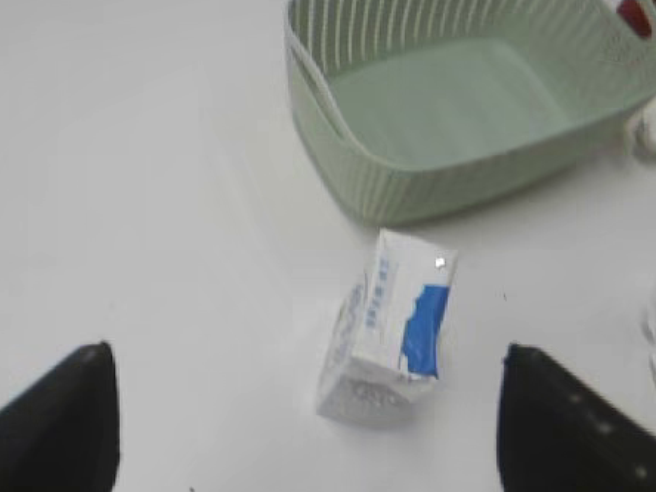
In terms of distance to the camera, between point (16, 408) and point (0, 266) the larger belongs to point (0, 266).
Out of point (475, 274) and point (569, 429), closest to the camera is point (569, 429).
Looking through the camera, point (111, 340) is about 39.6 cm away.
The camera is separated from point (483, 209) by 47.0 cm.
Point (160, 473) is at a depth of 36.9 cm.
The distance separating point (475, 274) and point (483, 209) is roughly 4.8 cm.
